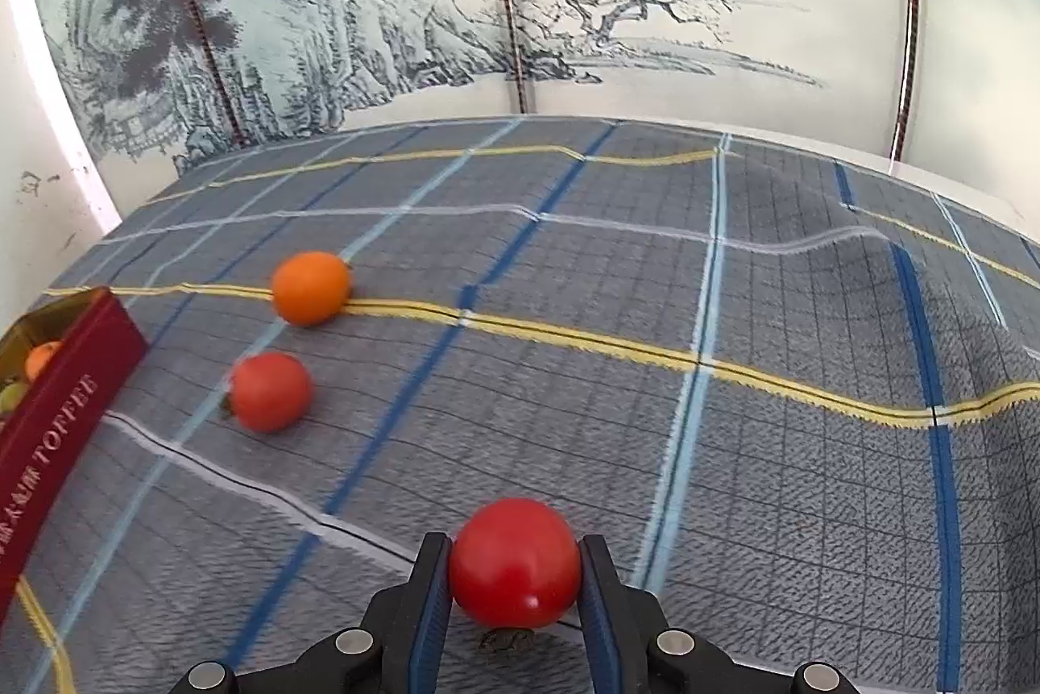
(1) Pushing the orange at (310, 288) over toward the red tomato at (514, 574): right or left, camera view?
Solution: Right
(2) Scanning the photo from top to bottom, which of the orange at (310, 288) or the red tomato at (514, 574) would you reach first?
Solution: The orange
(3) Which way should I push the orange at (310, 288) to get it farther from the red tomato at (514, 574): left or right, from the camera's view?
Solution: Left
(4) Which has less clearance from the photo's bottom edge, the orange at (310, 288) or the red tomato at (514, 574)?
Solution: The red tomato
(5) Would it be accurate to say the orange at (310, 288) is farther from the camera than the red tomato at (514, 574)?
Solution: Yes
